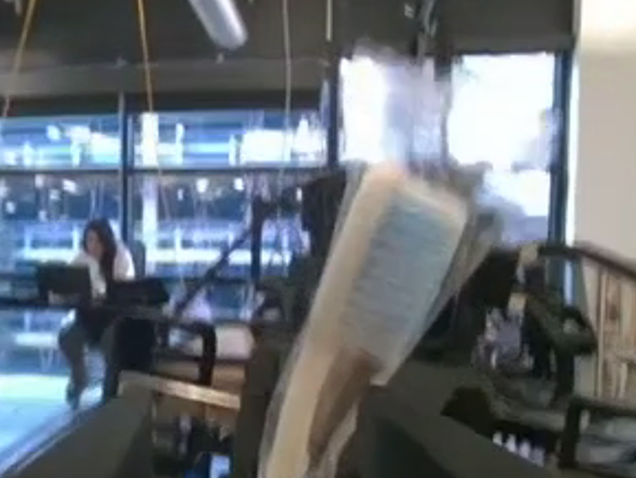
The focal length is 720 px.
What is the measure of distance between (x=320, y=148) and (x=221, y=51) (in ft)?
2.836

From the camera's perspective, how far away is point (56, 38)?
14.822ft

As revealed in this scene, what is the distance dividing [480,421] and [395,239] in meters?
0.112

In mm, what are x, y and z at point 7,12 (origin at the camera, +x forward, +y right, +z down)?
(4527, -2039, -1500)

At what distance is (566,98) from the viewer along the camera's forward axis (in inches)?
170.07

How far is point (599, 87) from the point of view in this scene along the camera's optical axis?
168.71 inches

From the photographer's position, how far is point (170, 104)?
450.5 centimetres

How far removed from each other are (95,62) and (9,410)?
7.550ft

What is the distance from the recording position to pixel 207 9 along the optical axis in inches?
152.62

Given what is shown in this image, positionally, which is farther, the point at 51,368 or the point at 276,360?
the point at 51,368

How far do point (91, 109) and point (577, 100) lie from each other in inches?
113.78

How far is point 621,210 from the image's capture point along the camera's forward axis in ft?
13.999

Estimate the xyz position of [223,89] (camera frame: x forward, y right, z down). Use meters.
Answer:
(4.491, -0.602, -0.930)

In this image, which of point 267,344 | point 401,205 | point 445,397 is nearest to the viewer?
point 401,205

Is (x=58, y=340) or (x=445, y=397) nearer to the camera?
(x=445, y=397)

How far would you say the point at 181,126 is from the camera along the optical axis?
450.7 centimetres

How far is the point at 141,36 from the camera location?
450.7 centimetres

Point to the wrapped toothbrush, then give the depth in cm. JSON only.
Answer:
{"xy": [337, 349], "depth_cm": 11.6}
